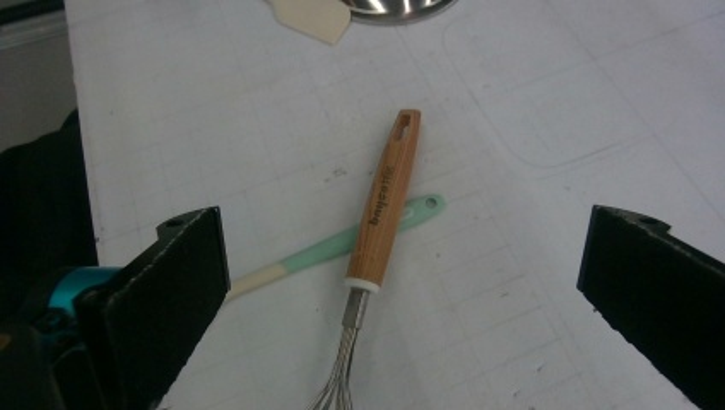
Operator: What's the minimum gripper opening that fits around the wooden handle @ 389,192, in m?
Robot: 0.021 m
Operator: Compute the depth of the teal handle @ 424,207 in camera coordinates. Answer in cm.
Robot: 23.2 cm
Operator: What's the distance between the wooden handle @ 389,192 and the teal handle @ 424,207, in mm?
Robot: 30 mm
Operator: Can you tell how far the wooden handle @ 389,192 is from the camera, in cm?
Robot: 21.6 cm
